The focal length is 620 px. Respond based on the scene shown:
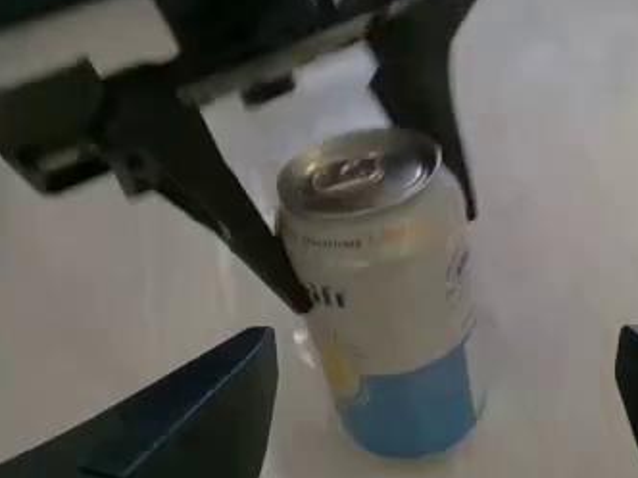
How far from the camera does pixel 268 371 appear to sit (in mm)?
102

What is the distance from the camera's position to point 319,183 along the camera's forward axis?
19.7cm

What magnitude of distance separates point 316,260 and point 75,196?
299mm

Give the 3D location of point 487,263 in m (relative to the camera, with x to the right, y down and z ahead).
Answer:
(0.089, 0.013, 0.324)

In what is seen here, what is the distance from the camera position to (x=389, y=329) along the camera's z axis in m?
0.200

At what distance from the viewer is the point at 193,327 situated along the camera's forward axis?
0.345 meters

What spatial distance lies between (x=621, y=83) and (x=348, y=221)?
29.6cm

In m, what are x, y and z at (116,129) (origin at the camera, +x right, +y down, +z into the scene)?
(-0.058, -0.031, 0.189)

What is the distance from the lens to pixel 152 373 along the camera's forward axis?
33.3 cm

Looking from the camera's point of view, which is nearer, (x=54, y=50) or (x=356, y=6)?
(x=356, y=6)

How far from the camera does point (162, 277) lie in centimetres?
37.5

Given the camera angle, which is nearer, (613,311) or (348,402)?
(348,402)

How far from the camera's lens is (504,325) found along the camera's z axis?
0.297 m

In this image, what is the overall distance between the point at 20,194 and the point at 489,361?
1.124ft

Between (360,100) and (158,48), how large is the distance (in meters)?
0.206

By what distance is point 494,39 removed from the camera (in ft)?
1.478

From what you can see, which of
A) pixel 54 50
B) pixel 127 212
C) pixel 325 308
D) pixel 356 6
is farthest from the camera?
pixel 54 50

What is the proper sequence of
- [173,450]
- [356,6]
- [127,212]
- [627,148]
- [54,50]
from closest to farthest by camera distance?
1. [173,450]
2. [356,6]
3. [627,148]
4. [127,212]
5. [54,50]

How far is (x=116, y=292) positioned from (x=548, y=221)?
0.248 m

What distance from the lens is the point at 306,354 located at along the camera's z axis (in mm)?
317

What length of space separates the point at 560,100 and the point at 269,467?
0.928 ft

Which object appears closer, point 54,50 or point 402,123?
point 402,123

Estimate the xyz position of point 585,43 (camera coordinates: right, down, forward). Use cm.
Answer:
(18.7, -13.8, 42.3)
